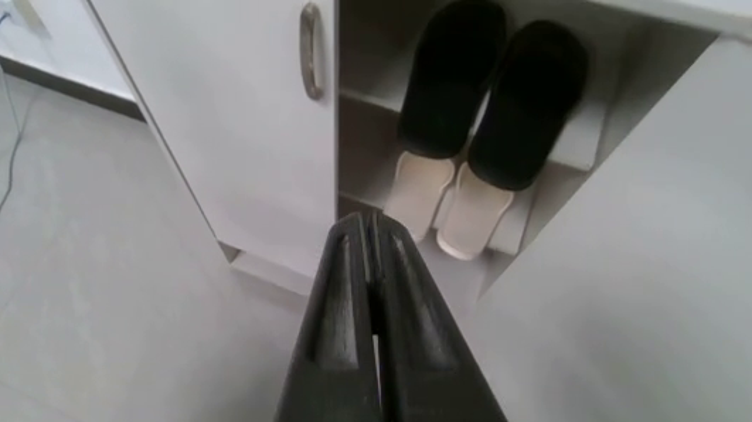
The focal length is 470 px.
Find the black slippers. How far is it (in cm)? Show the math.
Location: (526, 113)
Opposite edges: (405, 97), (546, 157)
Span in the image = √((546 - 405)² + (157 - 97)²) = 153 px
Actual span ≈ 17.4 cm
Distance = focal length × actual span / span in the image = 470 × 17.4 / 153 = 53.5 cm
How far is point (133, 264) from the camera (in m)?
1.186
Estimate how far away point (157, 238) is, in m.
1.203
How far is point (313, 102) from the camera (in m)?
0.510
